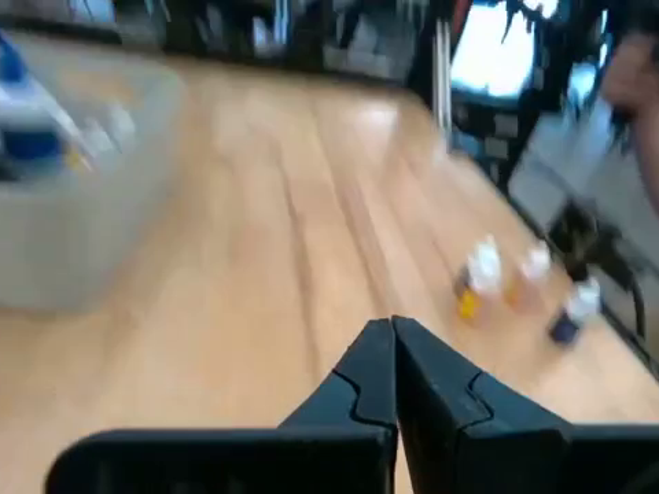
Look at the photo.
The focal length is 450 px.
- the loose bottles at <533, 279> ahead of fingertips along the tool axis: 7.7 inches
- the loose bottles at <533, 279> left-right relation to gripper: right
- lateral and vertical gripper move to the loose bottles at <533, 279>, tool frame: right 4.9 inches and down 2.8 inches
